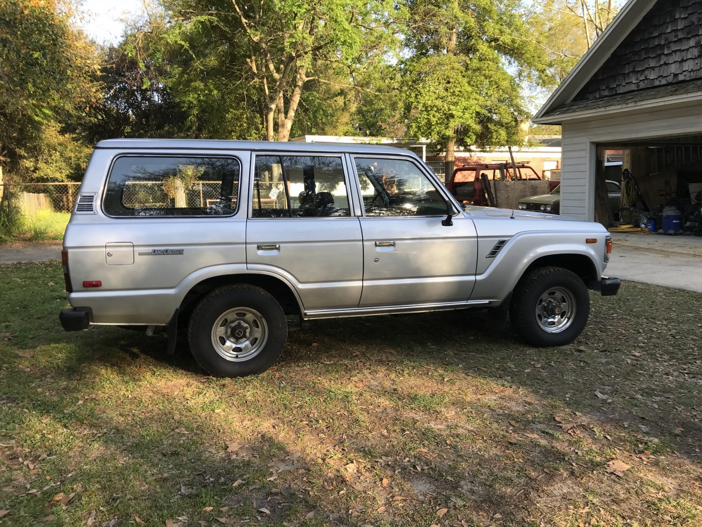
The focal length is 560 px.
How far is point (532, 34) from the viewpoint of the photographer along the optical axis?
2720 centimetres

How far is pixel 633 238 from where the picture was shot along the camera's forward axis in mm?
13719

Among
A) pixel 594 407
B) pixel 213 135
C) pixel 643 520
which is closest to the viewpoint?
pixel 643 520

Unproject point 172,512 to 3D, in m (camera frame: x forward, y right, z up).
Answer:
(2.91, -0.92, -1.28)

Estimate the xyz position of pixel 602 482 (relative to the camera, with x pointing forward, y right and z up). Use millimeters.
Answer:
(3172, 1416, -1232)

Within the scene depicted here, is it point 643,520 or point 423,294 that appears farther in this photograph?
point 423,294

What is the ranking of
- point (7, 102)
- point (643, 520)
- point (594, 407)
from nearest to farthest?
1. point (643, 520)
2. point (594, 407)
3. point (7, 102)

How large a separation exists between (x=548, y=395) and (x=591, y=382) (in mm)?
521

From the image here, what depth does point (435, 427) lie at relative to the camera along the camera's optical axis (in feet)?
12.6

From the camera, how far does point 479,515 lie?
289cm

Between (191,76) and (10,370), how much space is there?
19199 mm

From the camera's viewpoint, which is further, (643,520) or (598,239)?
(598,239)

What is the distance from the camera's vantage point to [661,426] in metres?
3.85

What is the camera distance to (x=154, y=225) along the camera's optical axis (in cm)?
432

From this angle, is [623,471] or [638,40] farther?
[638,40]

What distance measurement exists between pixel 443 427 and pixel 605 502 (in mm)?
1122

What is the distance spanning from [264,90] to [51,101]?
9.29 m

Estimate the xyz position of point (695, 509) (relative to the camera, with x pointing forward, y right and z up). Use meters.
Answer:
(2.93, 1.79, -1.27)

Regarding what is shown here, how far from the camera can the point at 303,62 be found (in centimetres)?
1809

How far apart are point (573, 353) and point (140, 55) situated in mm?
18723

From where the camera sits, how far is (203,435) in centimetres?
374

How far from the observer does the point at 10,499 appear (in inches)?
118

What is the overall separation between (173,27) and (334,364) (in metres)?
16.3
